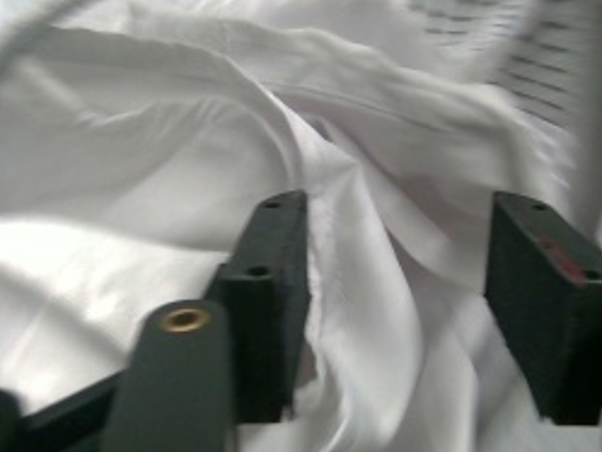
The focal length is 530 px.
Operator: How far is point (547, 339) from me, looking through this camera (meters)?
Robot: 0.075 m
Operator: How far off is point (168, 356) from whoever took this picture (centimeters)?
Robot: 6.4 cm
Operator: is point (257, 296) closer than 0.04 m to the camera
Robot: No
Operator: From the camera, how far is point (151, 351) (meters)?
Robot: 0.065 m
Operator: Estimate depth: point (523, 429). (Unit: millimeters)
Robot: 176 mm
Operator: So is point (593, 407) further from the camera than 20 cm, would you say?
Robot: No
